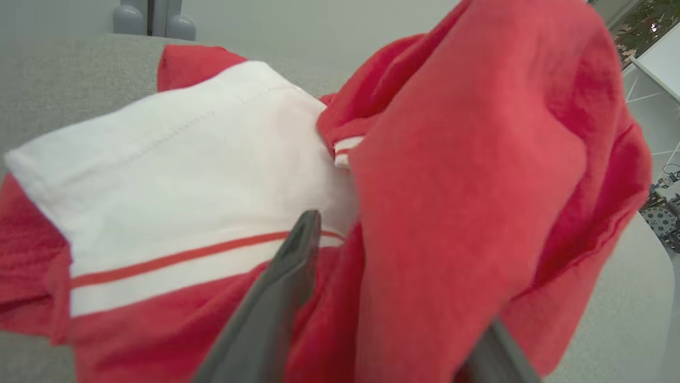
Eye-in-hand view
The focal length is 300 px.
Which is closer to where the photo was taken from, point (x=117, y=95) or point (x=252, y=116)? -> point (x=252, y=116)
Which is closer to where the photo was taken from, point (x=155, y=0) or point (x=306, y=24)? -> point (x=155, y=0)
Which is closer to where the photo was taken from, point (x=667, y=189) or point (x=604, y=299)? -> point (x=604, y=299)
Calculate the distance from point (x=306, y=24) to point (x=81, y=98). No need to be exact. -> 48 centimetres
